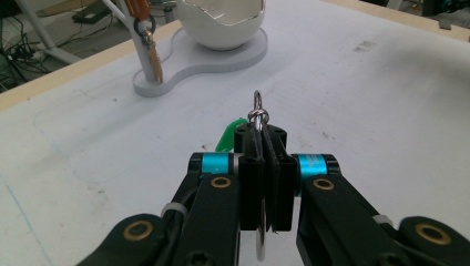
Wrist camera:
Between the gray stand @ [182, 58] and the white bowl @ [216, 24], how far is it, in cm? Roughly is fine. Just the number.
8
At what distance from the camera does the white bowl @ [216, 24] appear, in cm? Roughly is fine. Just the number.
33
